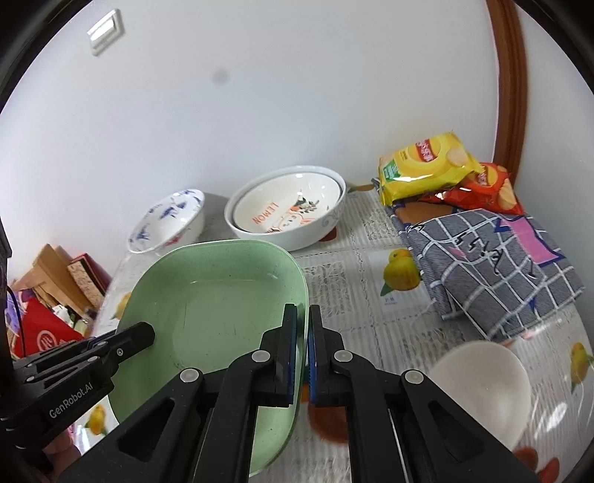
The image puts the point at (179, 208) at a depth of 43.7 centimetres.
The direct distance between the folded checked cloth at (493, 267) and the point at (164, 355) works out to 36.7 centimetres.
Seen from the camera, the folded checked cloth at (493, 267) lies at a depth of 21.7 centimetres.
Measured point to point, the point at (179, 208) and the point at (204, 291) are 35.2 centimetres apart.
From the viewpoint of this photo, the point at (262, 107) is 33.7 centimetres away.
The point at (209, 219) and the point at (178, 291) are 33.9 centimetres apart.
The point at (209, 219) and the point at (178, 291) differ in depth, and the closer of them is the point at (178, 291).
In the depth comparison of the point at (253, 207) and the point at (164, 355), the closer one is the point at (164, 355).
